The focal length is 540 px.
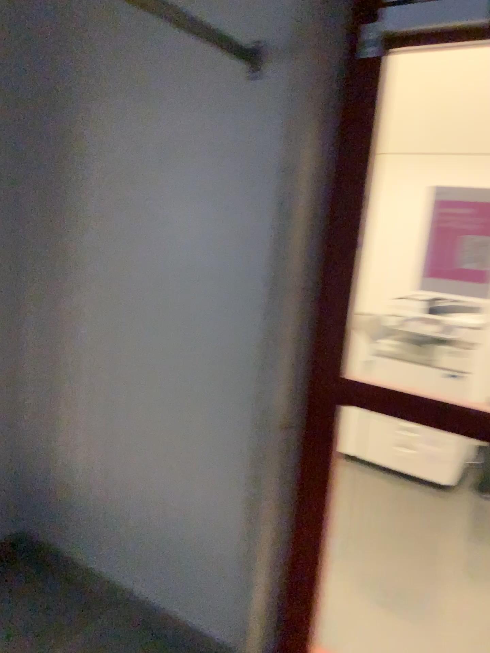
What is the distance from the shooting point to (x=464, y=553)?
276cm

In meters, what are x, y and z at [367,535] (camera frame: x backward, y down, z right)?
(-2.83, 1.13, 0.64)

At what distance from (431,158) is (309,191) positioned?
2676mm

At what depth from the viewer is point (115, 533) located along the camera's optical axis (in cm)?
212

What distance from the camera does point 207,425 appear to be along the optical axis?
72.0 inches

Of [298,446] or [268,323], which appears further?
[298,446]

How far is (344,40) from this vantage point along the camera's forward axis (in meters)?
1.56

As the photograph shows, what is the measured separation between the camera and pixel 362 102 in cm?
158

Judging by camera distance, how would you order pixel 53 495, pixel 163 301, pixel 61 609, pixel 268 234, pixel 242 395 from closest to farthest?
pixel 268 234 → pixel 242 395 → pixel 163 301 → pixel 61 609 → pixel 53 495

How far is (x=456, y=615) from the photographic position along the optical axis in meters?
2.29

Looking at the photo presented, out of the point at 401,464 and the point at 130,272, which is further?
the point at 401,464

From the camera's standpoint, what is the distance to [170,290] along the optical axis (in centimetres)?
185

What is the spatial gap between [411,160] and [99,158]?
2.75m

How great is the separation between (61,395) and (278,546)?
40.8 inches

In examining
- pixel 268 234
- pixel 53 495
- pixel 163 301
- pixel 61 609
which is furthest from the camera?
pixel 53 495

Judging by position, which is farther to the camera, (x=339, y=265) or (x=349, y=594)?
(x=349, y=594)

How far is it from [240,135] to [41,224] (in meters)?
0.96

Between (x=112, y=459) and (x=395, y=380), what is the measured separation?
199cm

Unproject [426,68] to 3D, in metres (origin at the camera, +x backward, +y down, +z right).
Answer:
(-3.90, -1.81, 1.31)

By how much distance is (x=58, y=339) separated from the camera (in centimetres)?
217

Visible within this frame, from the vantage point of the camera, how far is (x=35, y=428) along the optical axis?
7.57 feet

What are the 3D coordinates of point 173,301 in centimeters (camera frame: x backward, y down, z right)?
(-185, -6, -24)

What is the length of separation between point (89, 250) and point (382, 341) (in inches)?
86.6
